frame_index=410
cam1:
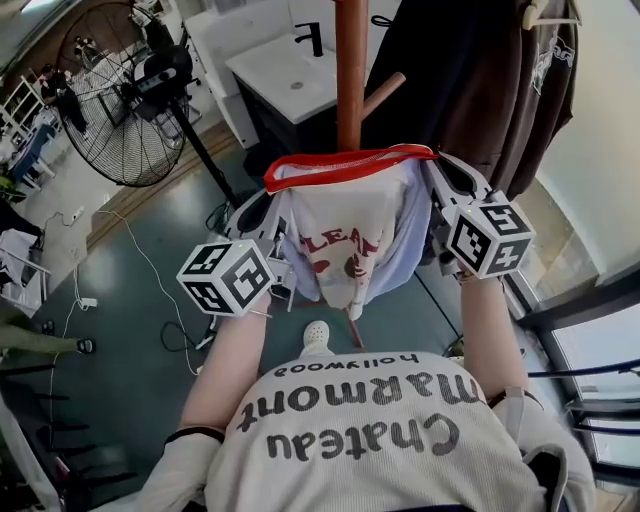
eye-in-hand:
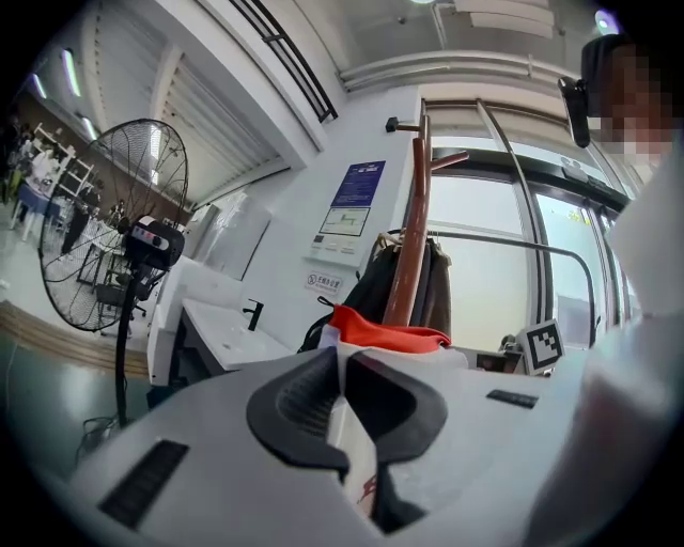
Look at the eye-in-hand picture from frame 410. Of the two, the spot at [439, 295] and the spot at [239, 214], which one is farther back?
spot at [239, 214]
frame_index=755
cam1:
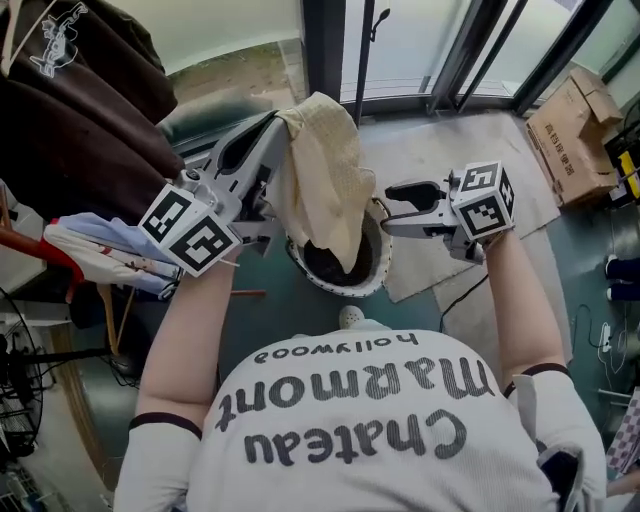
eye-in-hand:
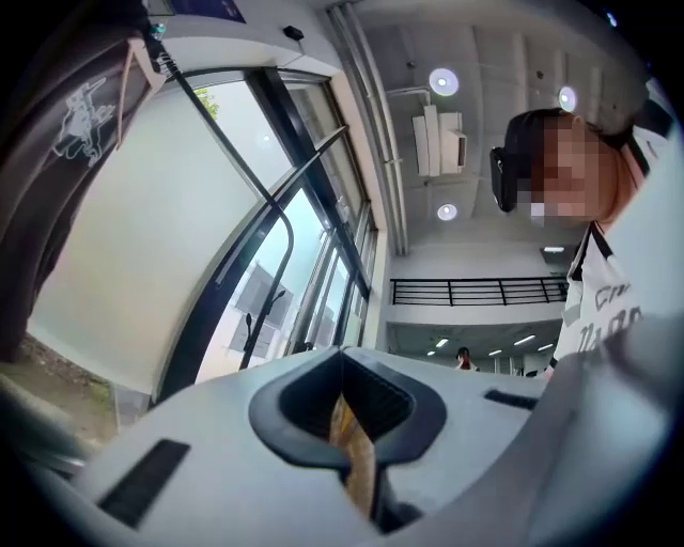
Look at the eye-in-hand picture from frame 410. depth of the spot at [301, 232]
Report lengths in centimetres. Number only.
113.2
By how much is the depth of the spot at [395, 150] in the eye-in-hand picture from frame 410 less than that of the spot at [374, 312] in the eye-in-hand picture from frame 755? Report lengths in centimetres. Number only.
195.4
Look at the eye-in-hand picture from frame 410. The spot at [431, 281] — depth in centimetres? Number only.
39.0
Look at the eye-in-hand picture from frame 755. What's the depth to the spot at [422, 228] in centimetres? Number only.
530.3
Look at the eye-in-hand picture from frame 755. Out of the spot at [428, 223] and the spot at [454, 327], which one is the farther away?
spot at [428, 223]
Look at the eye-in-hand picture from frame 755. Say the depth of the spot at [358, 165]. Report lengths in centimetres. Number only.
300.0
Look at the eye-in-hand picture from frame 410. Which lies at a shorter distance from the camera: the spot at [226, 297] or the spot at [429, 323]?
spot at [429, 323]
